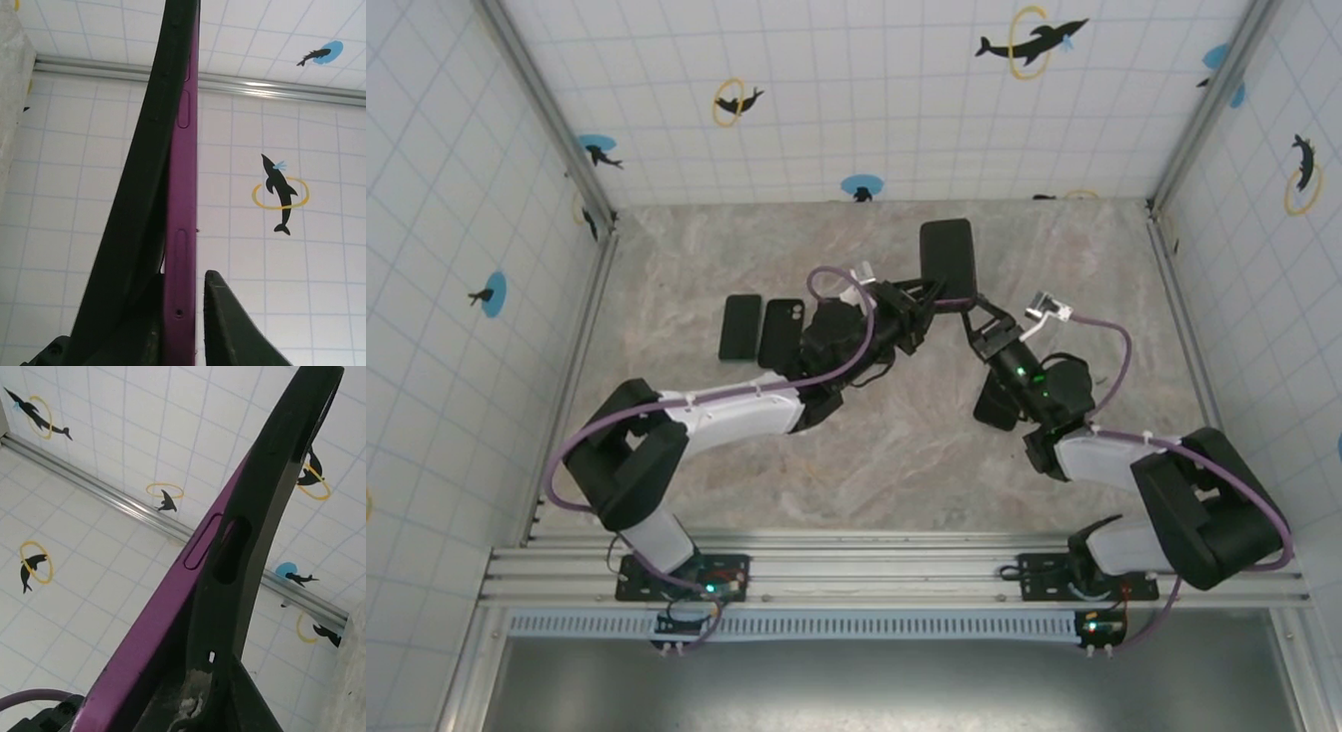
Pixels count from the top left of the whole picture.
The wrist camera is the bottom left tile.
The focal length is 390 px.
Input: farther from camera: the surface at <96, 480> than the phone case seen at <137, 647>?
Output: yes
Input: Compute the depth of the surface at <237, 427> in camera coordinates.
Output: about 63.7 cm
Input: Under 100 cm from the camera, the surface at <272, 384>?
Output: yes
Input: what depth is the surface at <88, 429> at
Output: about 83.7 cm
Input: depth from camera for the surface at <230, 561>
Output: about 8.3 cm
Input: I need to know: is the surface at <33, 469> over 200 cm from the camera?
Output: no
